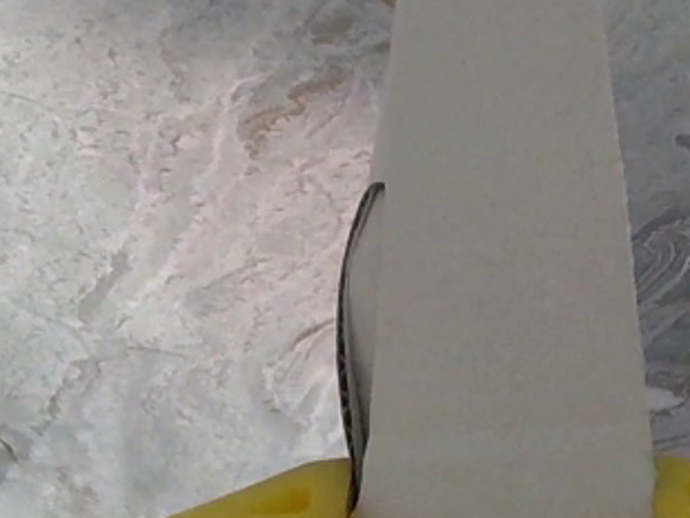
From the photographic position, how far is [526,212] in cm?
9.2

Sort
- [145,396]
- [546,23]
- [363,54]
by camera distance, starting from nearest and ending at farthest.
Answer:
[546,23] → [363,54] → [145,396]

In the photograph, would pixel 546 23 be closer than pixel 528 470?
No

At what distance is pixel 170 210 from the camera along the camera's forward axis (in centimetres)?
21.2

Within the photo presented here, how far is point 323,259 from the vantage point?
0.223m

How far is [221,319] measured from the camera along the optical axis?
258 millimetres

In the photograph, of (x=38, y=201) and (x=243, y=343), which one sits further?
(x=243, y=343)

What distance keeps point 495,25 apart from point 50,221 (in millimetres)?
146

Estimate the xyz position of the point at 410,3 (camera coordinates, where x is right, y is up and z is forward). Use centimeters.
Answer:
(0.9, 3.4, 11.4)

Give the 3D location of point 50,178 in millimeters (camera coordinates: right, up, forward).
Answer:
(-65, 18, 206)

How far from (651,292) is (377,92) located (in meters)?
0.099

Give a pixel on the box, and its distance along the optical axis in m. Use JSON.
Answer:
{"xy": [499, 285], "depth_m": 0.089}

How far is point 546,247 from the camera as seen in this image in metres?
0.090

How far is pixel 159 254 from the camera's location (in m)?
0.230

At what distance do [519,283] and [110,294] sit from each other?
0.183 meters

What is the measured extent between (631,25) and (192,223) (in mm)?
116

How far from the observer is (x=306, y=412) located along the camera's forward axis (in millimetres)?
314

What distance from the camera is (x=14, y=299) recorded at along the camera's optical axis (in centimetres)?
26.0
